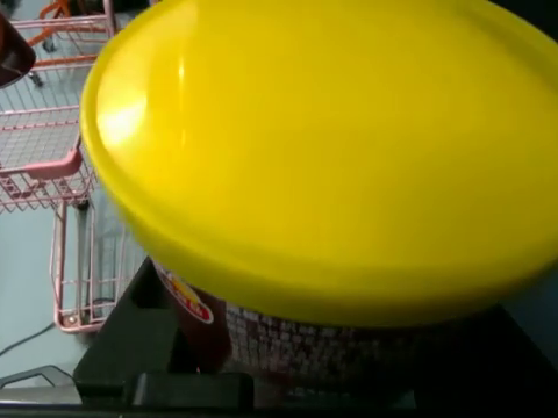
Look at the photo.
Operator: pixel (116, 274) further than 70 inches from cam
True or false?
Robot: false
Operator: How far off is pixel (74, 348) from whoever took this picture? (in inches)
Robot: Its depth is about 43 inches.
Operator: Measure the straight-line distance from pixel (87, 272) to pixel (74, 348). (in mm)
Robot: About 253 millimetres, straight-line.
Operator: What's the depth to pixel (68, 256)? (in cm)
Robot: About 128 centimetres.
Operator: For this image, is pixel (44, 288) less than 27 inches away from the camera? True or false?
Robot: false
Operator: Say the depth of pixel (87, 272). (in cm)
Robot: Somewhere near 124 centimetres.
